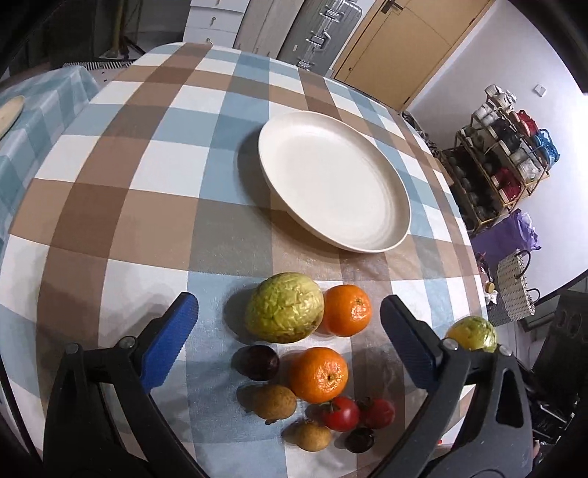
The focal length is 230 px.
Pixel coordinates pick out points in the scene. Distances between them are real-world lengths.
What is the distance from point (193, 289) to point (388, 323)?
127mm

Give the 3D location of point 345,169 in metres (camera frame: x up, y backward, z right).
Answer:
(0.078, -0.273, 0.072)

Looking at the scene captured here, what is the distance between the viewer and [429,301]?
234 mm

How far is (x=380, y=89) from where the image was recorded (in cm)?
185.4

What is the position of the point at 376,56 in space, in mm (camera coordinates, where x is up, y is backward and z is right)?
(1607, -1503, 813)

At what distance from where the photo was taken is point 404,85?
5.770ft

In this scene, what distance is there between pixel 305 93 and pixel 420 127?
2.194 meters

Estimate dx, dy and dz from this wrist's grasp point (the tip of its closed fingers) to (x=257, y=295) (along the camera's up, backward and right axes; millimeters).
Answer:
(-4, 0, -18)

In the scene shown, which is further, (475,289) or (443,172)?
(443,172)

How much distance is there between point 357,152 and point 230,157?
17.9cm

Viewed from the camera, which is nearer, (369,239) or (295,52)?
(369,239)

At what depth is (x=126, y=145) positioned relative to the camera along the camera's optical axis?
0.174 meters

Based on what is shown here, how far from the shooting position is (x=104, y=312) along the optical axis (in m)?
0.111

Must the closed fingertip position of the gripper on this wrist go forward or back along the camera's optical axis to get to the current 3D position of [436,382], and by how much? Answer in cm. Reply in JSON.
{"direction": "back", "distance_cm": 7.8}

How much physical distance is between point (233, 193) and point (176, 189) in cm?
5.2

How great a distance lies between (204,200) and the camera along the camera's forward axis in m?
0.183

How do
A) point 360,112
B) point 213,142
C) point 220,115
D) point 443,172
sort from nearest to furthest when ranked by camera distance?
point 213,142
point 220,115
point 360,112
point 443,172

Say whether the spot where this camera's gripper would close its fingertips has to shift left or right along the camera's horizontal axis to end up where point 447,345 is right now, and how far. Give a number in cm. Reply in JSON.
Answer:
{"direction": "right", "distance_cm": 6.2}

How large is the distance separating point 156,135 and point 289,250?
7.13 inches

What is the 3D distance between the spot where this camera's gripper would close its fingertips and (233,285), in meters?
0.050

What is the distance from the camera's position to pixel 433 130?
68.86 inches

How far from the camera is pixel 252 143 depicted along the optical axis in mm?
238

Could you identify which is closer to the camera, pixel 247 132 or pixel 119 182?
pixel 119 182

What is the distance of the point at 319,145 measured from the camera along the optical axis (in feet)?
0.894

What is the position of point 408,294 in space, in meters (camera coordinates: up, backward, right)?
(-0.072, -0.224, 0.137)

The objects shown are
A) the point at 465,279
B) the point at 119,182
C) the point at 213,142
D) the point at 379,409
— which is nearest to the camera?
the point at 379,409

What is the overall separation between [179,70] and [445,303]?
530 millimetres
